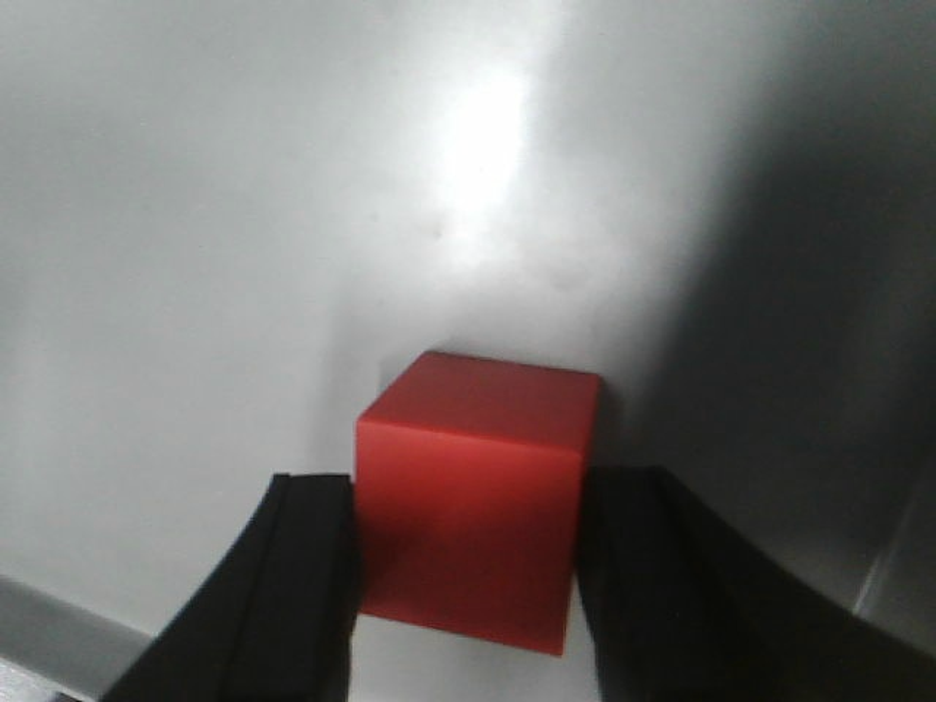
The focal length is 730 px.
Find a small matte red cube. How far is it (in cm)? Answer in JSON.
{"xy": [473, 446], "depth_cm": 10.5}
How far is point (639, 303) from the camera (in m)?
0.12
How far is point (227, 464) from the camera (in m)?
0.16
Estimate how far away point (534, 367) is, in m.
0.13
